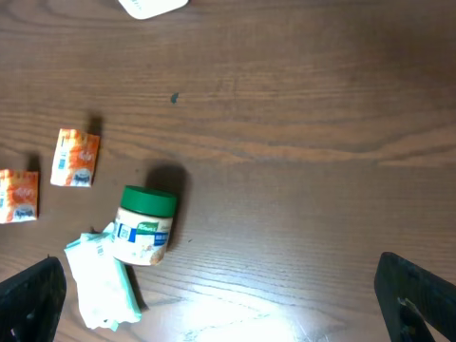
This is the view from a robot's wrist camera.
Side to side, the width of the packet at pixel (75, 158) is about 2.1 in.
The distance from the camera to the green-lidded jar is 13.7 in.
